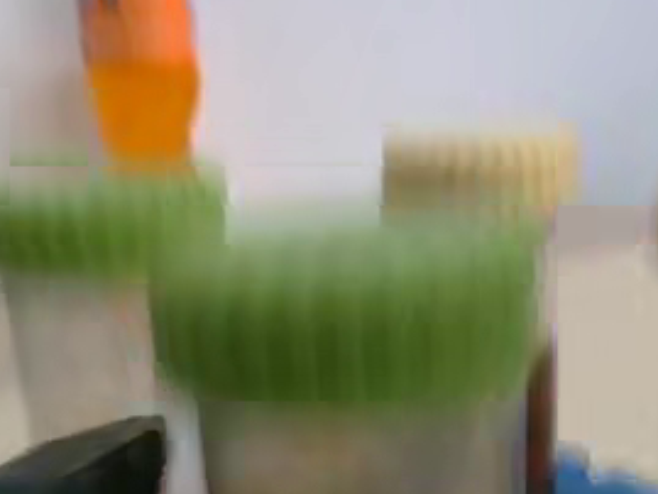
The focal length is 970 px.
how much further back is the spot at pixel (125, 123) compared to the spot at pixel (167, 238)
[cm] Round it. 44 cm
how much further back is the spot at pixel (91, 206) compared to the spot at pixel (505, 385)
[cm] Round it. 5 cm
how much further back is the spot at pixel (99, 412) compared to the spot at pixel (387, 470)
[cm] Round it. 6 cm
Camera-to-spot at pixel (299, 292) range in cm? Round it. 9 cm
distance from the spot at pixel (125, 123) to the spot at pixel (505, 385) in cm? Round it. 51 cm
